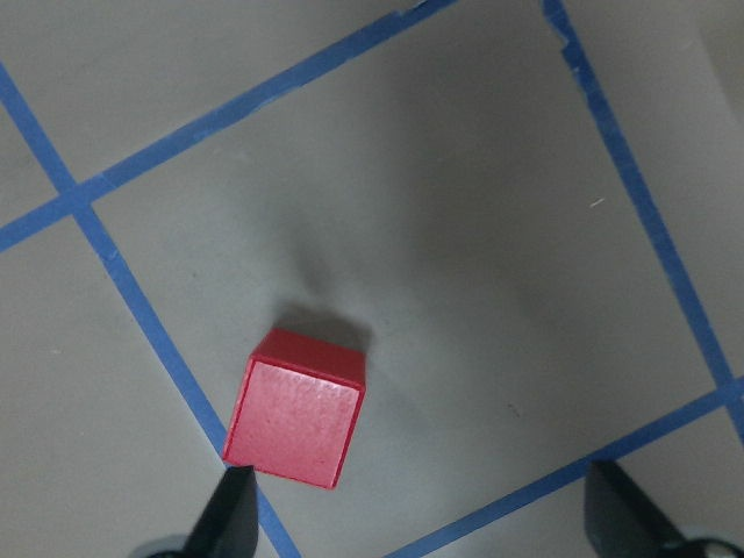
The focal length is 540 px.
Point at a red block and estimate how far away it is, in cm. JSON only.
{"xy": [300, 395], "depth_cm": 22.0}
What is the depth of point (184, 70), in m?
0.247
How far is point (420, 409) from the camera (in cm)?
27.4
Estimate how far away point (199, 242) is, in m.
0.259
